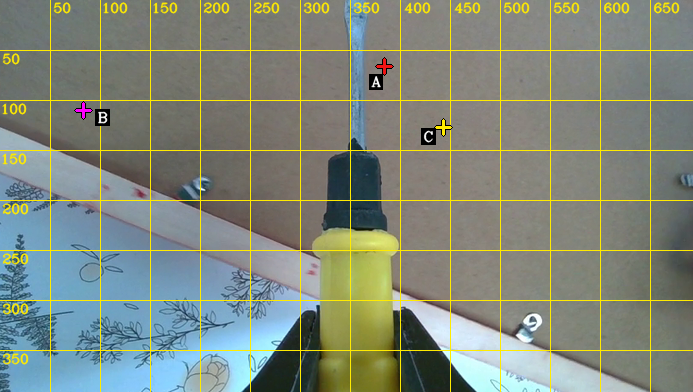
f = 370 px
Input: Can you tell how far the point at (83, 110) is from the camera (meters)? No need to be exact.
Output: 0.15 m
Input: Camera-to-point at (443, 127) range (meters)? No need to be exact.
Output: 0.20 m
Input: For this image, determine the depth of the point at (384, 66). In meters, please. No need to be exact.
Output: 0.20 m
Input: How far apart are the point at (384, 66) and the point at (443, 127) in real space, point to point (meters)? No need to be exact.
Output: 0.05 m
